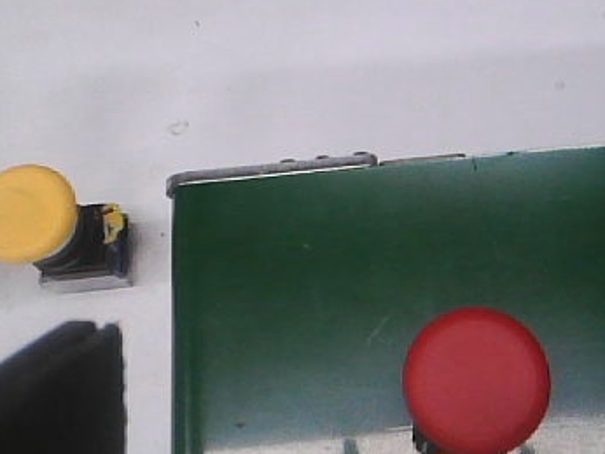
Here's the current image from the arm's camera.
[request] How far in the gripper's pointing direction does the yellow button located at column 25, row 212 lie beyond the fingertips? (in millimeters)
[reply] 194 mm
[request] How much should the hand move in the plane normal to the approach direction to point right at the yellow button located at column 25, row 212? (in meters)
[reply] left 0.137 m; down 0.048 m
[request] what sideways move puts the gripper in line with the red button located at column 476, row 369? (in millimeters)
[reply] right 18 mm
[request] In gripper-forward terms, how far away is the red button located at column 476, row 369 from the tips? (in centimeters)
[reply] 9.5 cm
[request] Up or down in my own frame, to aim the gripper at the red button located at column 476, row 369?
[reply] down
